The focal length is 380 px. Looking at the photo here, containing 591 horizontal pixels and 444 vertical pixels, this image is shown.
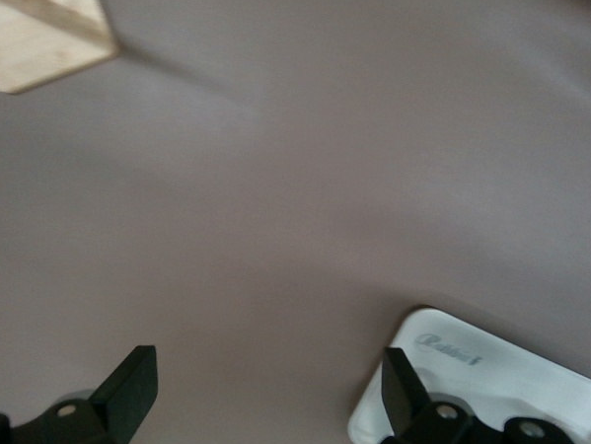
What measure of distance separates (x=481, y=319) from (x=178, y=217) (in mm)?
414

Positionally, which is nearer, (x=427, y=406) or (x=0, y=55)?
(x=427, y=406)

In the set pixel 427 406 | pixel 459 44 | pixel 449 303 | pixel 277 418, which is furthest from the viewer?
pixel 277 418

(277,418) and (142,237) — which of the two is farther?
(277,418)

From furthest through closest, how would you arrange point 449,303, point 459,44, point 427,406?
point 449,303
point 459,44
point 427,406

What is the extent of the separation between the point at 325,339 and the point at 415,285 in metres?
0.14

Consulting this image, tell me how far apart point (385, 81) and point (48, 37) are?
407 mm

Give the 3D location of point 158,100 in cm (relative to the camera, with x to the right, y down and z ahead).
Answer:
(-16.9, -15.0, 46.9)

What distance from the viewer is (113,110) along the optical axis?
47.3 centimetres

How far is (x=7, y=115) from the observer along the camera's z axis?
18.89 inches

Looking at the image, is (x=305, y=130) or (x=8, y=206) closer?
(x=305, y=130)

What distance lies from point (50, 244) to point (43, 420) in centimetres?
48.4

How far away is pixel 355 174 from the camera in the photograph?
472mm

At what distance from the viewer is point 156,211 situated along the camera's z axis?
49.1 centimetres

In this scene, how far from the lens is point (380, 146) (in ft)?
1.53

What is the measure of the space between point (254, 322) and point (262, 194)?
0.17 metres

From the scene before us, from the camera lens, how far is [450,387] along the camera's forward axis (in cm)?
50.8

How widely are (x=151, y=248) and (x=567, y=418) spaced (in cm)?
59.7

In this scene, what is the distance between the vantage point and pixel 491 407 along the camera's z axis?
51.0 centimetres

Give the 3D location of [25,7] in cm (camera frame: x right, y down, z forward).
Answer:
(-31.9, -25.3, 44.7)

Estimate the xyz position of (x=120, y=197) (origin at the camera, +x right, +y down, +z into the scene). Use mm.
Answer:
(-225, -31, 490)

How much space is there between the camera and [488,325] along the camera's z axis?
0.49 meters

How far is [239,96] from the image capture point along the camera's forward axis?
1.522 feet
